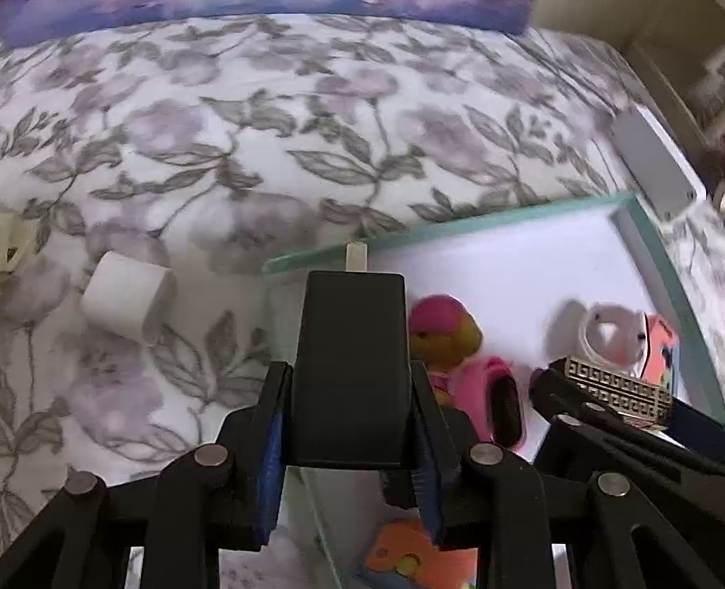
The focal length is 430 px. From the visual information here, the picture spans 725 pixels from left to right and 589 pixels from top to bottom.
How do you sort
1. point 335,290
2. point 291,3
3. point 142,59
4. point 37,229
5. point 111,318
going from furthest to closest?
point 291,3
point 142,59
point 37,229
point 111,318
point 335,290

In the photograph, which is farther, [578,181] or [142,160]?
[578,181]

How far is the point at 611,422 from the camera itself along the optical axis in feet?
0.369

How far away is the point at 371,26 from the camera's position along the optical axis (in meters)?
0.360

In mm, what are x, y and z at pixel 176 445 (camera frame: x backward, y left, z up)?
(-199, 95, -80)

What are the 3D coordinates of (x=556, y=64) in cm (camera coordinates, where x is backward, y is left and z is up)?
(-39.3, -21.8, 24.8)

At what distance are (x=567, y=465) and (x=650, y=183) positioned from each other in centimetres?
34.2

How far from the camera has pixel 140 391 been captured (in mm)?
206

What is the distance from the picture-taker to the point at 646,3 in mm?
419

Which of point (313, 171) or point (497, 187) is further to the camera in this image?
point (497, 187)

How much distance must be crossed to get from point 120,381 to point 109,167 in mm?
150

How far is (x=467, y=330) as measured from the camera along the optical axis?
0.680ft

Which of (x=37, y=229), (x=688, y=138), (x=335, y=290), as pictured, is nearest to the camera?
(x=335, y=290)

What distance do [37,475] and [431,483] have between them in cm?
22.5

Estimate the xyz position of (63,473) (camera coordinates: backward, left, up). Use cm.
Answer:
(-17.8, 16.0, -10.1)

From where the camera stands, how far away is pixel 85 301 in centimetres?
19.5

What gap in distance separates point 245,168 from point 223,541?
24.7 centimetres

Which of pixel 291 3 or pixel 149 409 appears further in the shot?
pixel 291 3

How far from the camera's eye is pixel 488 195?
11.66 inches

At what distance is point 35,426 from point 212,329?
0.124 m

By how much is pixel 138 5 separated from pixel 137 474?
1.310ft

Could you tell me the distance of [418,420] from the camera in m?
0.092

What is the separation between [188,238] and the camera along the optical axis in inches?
9.59
